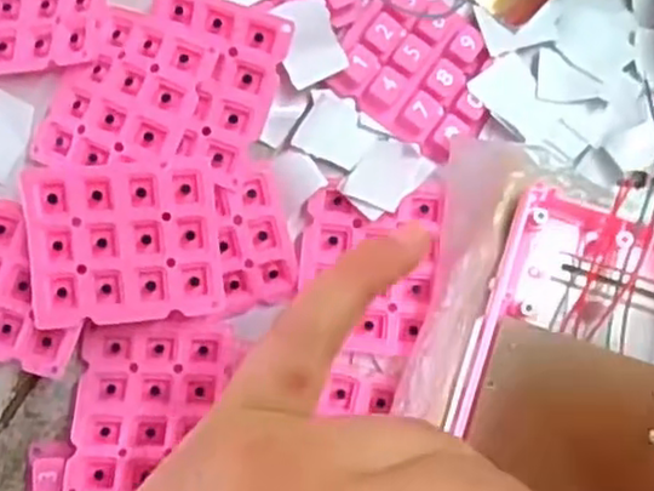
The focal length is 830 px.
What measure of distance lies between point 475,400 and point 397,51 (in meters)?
0.12

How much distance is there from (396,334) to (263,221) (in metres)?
0.06

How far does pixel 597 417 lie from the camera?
0.25 m

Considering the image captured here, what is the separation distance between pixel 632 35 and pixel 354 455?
0.20 m

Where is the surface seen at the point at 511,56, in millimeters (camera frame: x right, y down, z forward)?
(65, -67, 294)

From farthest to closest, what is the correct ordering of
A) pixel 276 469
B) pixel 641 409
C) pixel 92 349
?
1. pixel 92 349
2. pixel 641 409
3. pixel 276 469

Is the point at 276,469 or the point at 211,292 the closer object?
the point at 276,469

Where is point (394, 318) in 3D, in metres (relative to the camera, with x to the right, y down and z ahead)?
(0.023, 0.024, 0.280)

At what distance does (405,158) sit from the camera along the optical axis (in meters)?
0.29

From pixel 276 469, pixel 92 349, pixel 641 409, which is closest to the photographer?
pixel 276 469

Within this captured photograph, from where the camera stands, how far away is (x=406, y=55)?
29.1cm

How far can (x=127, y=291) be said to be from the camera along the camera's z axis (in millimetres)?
264

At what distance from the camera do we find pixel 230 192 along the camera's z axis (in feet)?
0.90

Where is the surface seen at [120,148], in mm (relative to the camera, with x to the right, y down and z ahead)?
(-67, -32, 267)

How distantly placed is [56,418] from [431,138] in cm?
16.4

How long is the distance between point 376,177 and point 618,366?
9.9cm

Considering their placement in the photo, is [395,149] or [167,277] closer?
[167,277]

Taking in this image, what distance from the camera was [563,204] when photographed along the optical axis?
0.27 m

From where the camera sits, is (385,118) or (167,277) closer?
(167,277)

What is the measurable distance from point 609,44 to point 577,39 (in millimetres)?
12

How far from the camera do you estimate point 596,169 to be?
0.977 ft

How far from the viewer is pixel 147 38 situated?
0.27m

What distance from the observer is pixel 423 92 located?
29.4 centimetres
